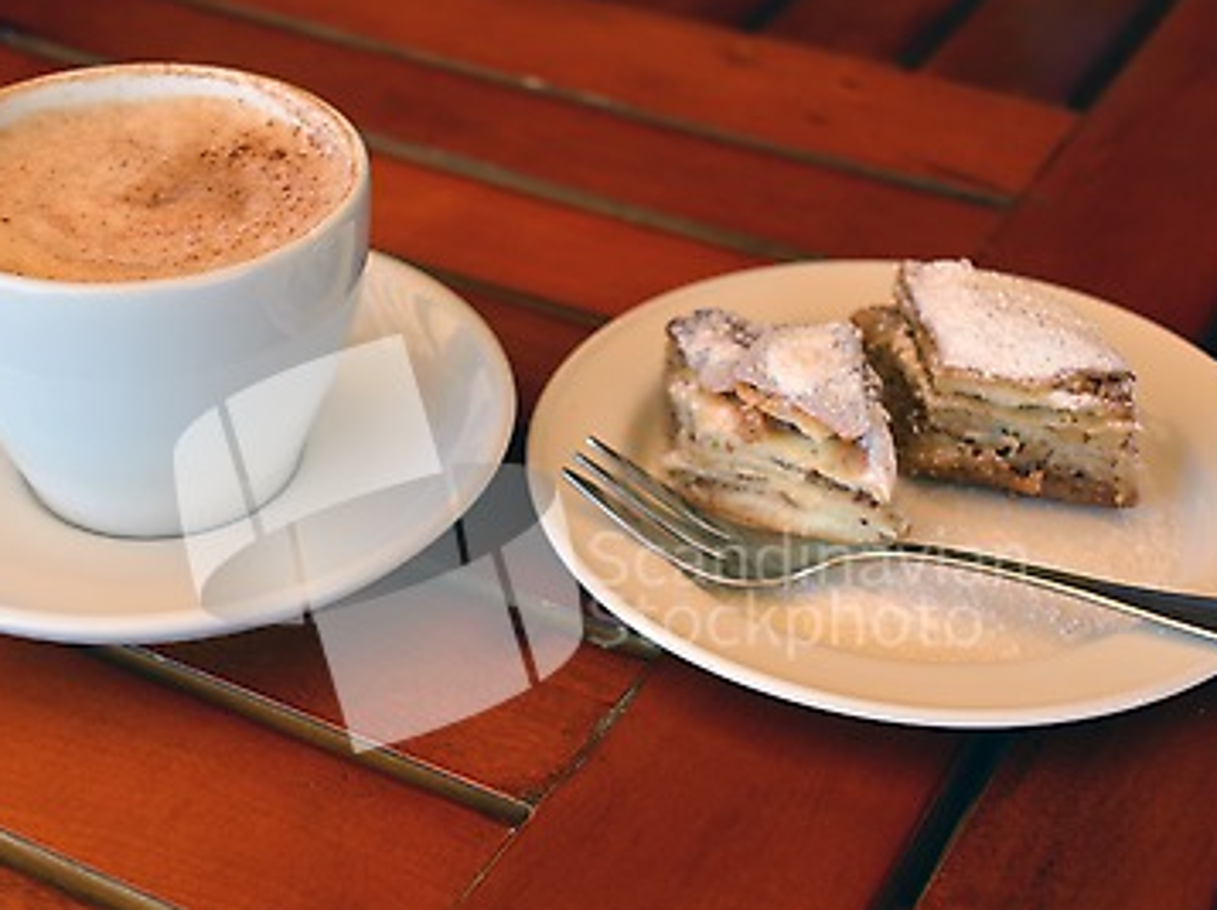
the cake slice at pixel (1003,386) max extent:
7.1 cm.
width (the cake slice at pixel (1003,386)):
4.7 cm.
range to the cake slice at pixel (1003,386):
59.8 cm.
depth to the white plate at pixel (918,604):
55.7 cm.
